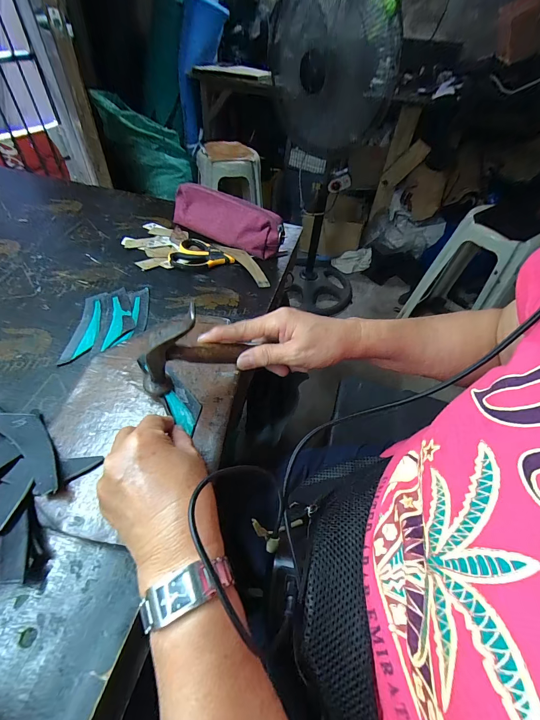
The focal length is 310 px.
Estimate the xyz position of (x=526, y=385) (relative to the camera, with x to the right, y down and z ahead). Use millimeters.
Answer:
(145, 15, 178)

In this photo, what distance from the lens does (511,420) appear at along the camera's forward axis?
0.173 metres

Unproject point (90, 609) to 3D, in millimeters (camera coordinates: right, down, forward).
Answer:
(-135, 188, 237)

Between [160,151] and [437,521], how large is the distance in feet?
6.522

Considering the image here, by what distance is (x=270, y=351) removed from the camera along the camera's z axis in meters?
0.312

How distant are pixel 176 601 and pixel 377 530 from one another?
0.471 ft

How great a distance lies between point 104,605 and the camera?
9.41 inches

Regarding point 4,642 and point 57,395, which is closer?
point 4,642

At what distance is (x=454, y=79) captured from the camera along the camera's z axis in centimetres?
134.2

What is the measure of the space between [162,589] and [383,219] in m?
1.855

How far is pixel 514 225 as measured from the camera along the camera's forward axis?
4.776 feet

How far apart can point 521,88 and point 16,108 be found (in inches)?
89.64

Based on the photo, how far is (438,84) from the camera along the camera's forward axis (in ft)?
4.486

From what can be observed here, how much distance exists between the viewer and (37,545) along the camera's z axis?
0.252 m

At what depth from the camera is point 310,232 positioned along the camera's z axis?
168.1cm

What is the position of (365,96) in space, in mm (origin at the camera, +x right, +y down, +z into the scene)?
(378, -1038, 1239)

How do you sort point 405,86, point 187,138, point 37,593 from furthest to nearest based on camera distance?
point 187,138 → point 405,86 → point 37,593

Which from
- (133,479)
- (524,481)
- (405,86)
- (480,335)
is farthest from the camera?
(405,86)

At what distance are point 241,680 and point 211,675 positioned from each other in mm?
18

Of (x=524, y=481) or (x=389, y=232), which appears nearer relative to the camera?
(x=524, y=481)

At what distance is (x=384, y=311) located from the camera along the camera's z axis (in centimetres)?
162.1

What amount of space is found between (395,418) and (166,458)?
1.606ft

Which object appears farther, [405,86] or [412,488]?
[405,86]
